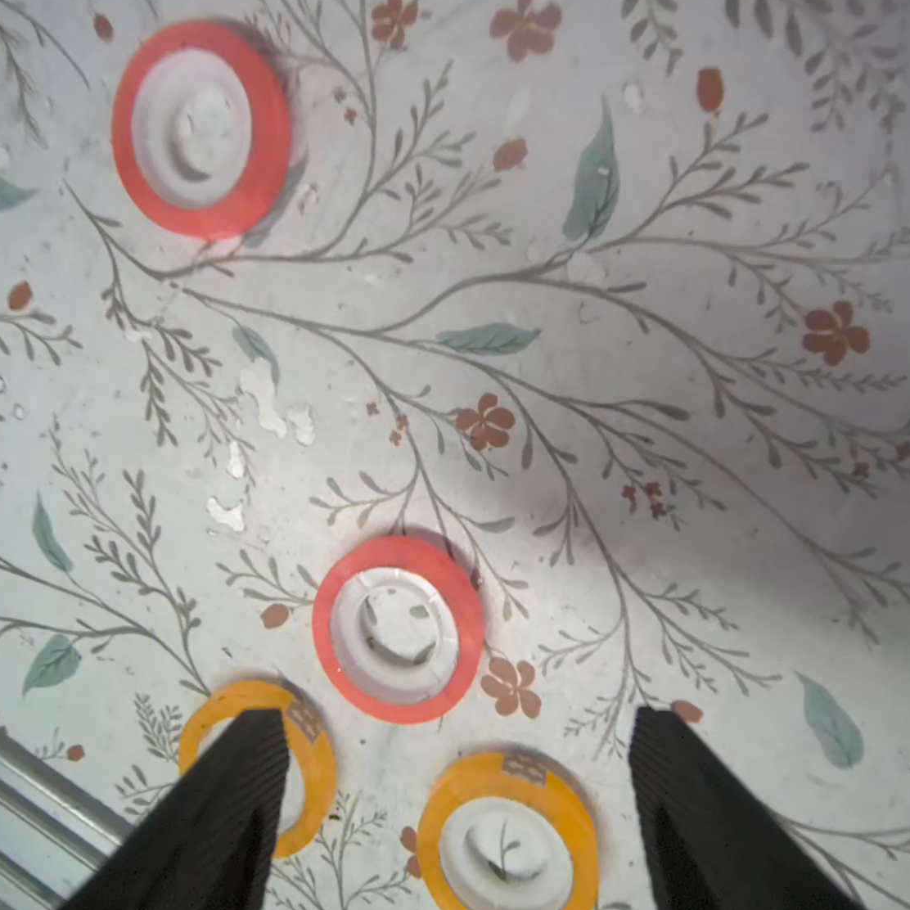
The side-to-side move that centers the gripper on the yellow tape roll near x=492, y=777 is 0.010 meters right.
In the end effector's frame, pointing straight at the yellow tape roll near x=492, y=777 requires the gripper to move down.
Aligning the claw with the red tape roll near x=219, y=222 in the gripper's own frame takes 0.070 meters left and 0.067 meters up.
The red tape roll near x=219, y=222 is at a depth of 0.160 meters.
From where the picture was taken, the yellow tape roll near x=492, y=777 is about 0.164 meters away.
